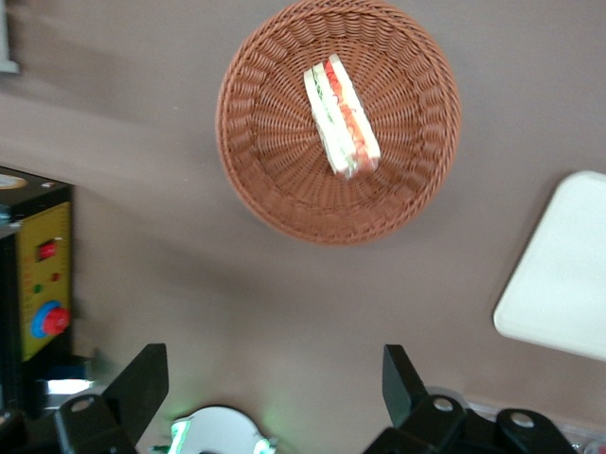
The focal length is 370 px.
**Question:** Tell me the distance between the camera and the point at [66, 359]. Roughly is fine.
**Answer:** about 0.65 m

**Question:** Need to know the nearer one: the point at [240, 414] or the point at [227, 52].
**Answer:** the point at [227, 52]

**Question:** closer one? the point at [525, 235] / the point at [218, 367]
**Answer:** the point at [525, 235]

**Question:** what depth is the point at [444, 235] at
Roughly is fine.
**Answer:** about 0.53 m

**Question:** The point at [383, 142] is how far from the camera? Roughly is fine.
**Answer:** about 0.49 m

